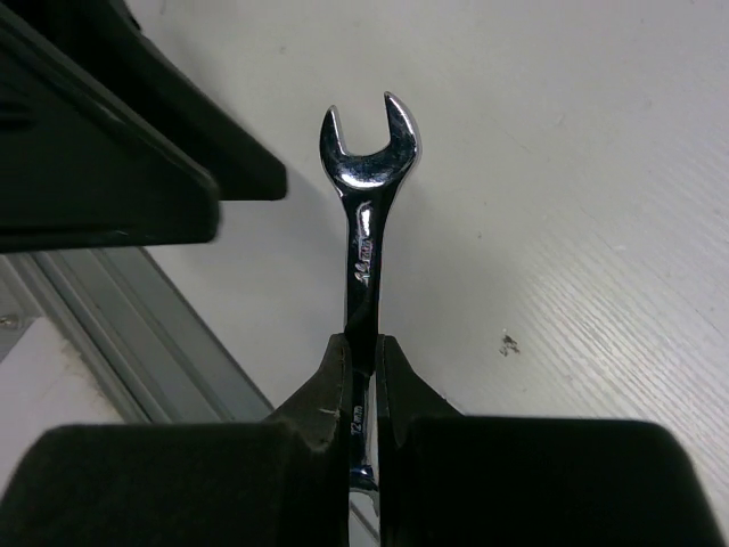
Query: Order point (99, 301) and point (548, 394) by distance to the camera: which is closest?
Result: Point (548, 394).
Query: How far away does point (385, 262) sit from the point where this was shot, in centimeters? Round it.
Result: 23 cm.
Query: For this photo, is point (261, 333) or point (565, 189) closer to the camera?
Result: Point (565, 189).
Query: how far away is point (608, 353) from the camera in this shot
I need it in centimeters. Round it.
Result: 20 cm.
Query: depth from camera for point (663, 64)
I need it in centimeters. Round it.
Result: 20 cm.
